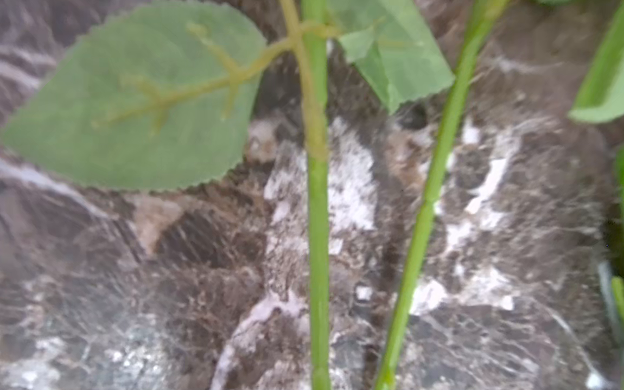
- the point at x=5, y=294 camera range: 0.10 m
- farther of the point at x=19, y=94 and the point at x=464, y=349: the point at x=464, y=349
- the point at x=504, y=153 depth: 0.11 m
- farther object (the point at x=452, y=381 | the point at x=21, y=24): the point at x=452, y=381
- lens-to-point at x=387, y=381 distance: 0.11 m
